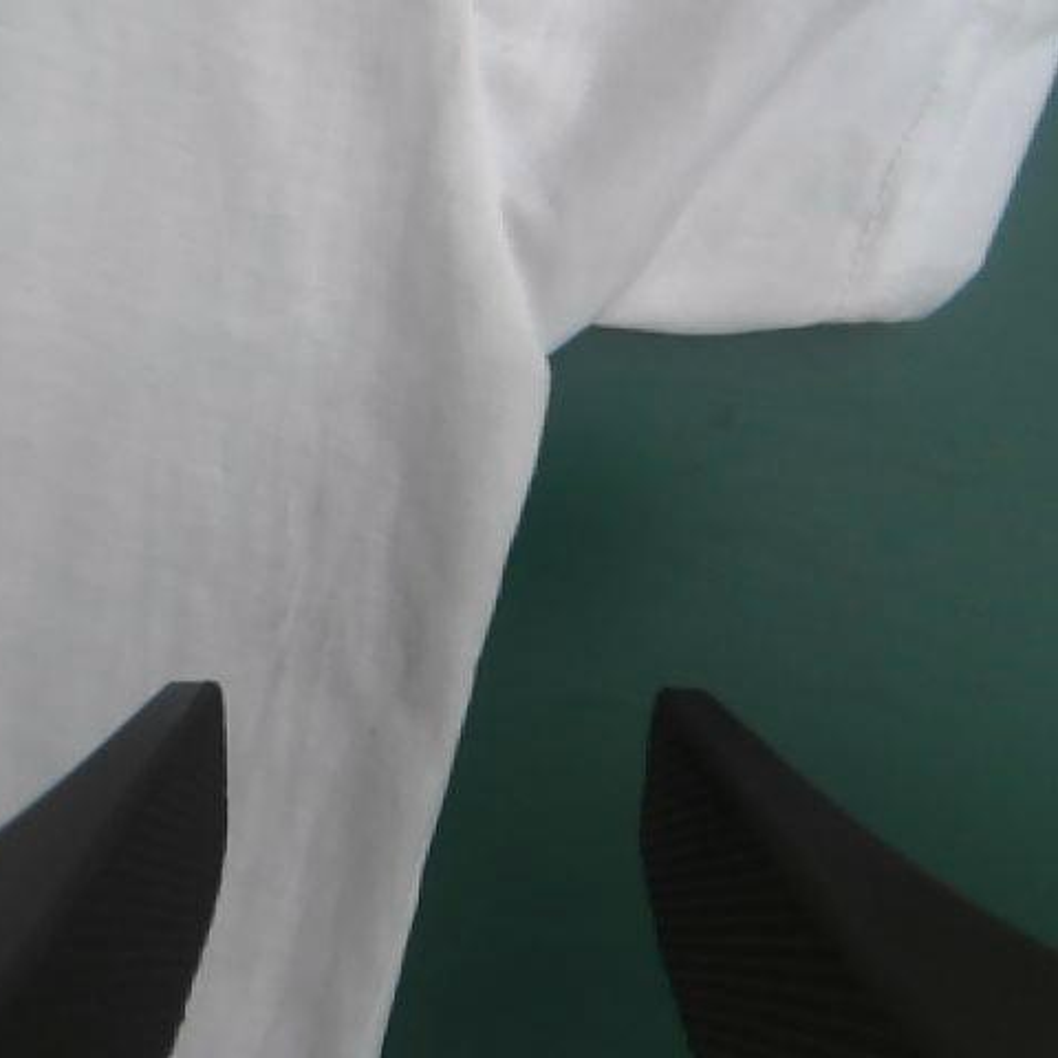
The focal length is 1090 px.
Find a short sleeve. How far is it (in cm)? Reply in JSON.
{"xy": [717, 164], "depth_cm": 17.2}
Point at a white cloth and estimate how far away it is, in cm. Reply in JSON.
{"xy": [144, 318], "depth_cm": 17.4}
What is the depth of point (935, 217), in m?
0.174
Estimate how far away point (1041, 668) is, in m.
0.188
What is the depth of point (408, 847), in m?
0.191
